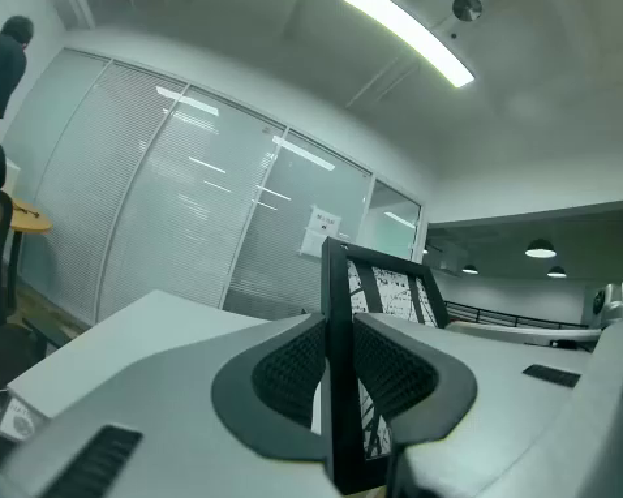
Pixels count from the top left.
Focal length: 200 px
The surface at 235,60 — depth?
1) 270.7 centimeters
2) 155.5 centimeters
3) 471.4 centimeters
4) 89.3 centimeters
2

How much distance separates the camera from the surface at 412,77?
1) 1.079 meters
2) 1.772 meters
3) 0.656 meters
2

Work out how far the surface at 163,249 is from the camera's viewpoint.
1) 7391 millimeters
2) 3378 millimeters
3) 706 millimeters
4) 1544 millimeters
4

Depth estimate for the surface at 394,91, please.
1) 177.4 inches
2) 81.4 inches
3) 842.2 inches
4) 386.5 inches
2

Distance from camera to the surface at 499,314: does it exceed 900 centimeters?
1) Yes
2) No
2

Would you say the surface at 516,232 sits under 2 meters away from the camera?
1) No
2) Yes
1

